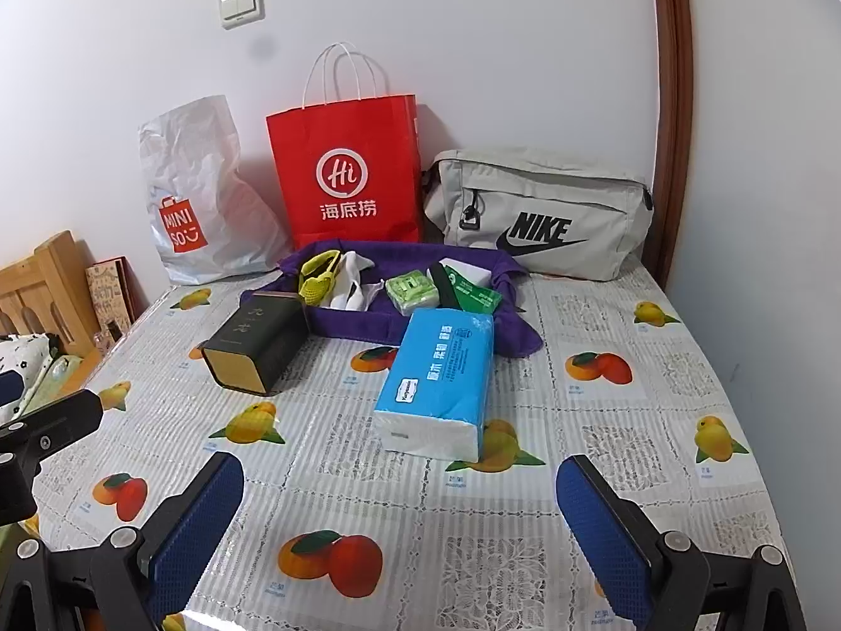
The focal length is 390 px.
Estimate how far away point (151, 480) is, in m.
0.326
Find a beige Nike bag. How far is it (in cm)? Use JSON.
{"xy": [562, 218], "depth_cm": 52.5}
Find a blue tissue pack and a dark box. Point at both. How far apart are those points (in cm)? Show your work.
Blue tissue pack: pixel (429, 409), depth ≈ 31.2 cm
Dark box: pixel (260, 337), depth ≈ 40.2 cm
Offset across the image ≈ 18.5 cm
Depth offset = 40.2 − 31.2 = 9.0 cm
Straight-line distance = √(offset across the image² + depth offset²) = √(18.5² + 9.0²) = 20.6 cm
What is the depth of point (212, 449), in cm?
35.5
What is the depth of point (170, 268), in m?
0.652
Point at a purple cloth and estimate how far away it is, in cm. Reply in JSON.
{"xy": [383, 326], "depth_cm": 46.3}
